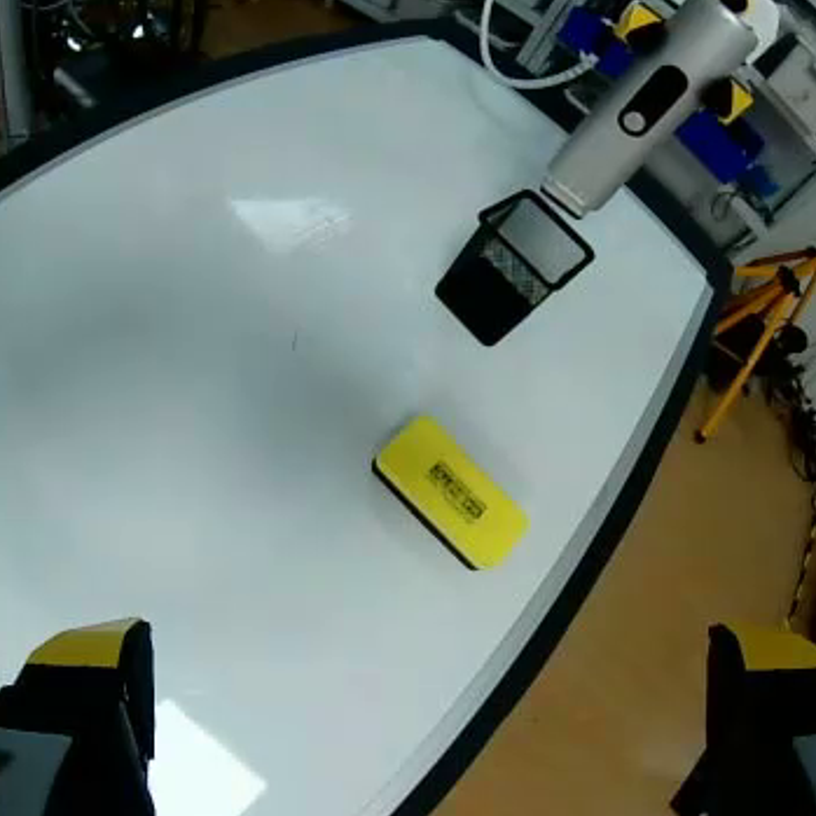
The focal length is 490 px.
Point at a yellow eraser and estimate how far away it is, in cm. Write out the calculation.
Pixel: (426, 466)
Edges: (395, 437), (509, 551)
Size in pixels = √((509 - 395)² + (551 - 437)²) = 161 px
Physical size ≈ 10.9 cm
Depth = focal length × physical size / size in pixels = 490 × 10.9 / 161 = 33.2 cm
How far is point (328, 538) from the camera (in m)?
0.309
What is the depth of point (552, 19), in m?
1.384
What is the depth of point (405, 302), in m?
0.398
